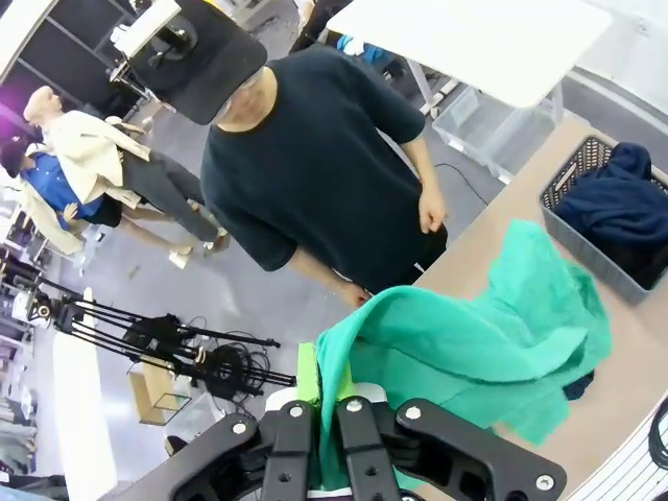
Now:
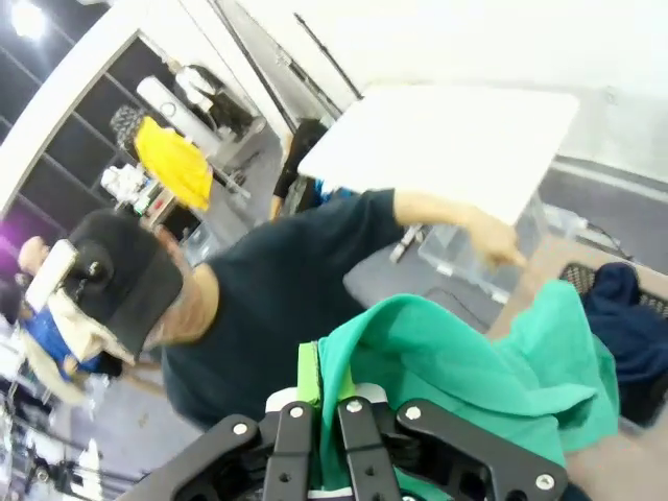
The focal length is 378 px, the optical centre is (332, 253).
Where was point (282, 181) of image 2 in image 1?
[299, 43]
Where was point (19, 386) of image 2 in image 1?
[9, 249]
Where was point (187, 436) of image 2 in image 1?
[178, 289]
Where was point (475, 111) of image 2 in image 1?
[514, 0]
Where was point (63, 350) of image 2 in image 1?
[65, 198]
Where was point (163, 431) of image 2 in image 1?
[154, 285]
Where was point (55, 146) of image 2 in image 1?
[60, 9]
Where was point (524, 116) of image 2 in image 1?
[561, 15]
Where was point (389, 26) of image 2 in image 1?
out of view
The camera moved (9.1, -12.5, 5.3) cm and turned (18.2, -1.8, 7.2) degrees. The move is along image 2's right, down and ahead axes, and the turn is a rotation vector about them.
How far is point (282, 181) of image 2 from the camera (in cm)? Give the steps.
Same point in image 1: (299, 43)
Lens distortion: too large to triangulate
Depth ≈ 297.3 cm
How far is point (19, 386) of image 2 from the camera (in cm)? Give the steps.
Same point in image 1: (9, 249)
Lens distortion: too large to triangulate
Depth ≈ 455.7 cm
